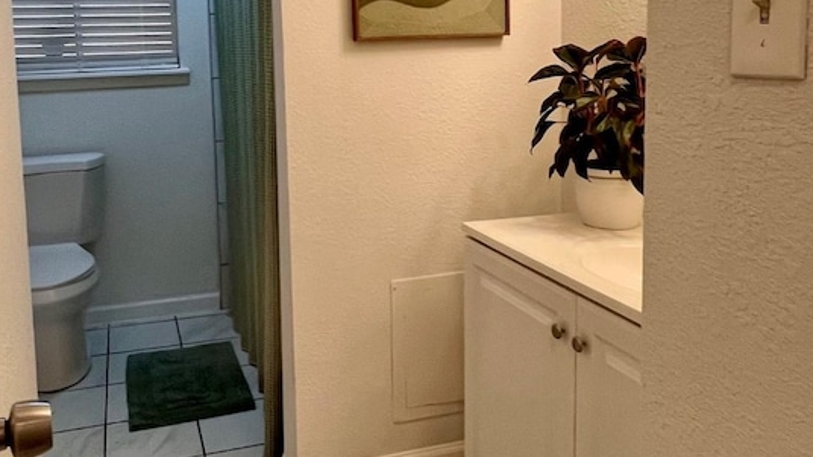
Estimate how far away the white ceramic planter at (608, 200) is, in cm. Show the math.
Edge pixels: (574, 200), (643, 200)
Actual size ≈ 16.0 cm
Size in the image = 643 − 574 = 69 px
Focal length ≈ 710 px
Distance from the camera = focal length × actual size / size in the image = 710 × 16.0 / 69 = 164.6 cm
